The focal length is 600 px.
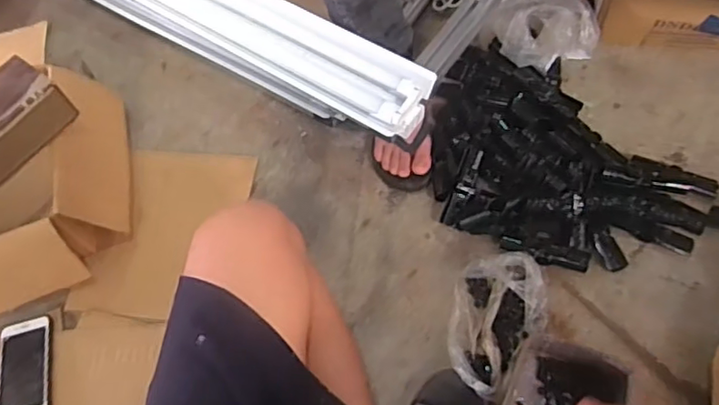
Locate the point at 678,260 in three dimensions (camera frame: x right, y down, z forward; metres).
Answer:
(0.477, 0.086, 0.906)

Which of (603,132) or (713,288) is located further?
(603,132)

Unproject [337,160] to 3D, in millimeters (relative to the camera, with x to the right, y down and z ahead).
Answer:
(-39, -74, 1044)

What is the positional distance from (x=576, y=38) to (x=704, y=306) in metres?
0.503

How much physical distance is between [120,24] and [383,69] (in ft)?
2.188

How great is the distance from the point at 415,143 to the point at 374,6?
0.754 ft

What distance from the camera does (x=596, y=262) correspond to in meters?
0.919

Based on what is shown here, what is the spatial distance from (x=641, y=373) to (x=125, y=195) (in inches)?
33.07

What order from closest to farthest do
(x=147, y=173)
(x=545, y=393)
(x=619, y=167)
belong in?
1. (x=545, y=393)
2. (x=619, y=167)
3. (x=147, y=173)

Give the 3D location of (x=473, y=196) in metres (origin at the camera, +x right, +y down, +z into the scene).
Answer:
(0.181, -0.011, 0.950)

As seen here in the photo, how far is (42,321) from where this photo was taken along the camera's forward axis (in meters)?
0.948

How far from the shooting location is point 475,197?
0.948 meters

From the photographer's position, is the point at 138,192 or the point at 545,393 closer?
the point at 545,393

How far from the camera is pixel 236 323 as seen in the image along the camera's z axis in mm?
555

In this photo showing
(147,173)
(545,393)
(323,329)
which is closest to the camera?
(323,329)

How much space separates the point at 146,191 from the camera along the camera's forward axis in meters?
1.023

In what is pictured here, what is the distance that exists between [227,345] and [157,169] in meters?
0.583

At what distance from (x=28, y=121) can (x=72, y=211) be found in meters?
0.153

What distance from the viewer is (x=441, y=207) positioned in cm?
97.0

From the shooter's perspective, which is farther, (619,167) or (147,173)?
(147,173)

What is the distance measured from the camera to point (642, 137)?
1005mm

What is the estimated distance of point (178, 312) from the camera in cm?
57.8

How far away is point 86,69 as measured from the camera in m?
1.188
